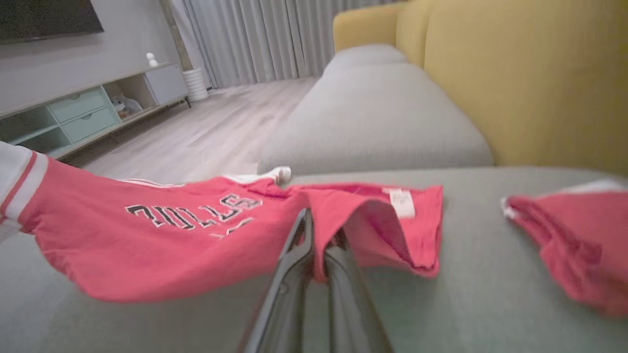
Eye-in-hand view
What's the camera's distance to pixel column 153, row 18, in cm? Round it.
263 cm

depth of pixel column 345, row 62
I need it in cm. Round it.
165 cm

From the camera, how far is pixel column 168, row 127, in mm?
2244 mm

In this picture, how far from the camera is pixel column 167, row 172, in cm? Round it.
143 cm

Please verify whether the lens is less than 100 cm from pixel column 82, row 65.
no

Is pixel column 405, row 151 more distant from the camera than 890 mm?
no

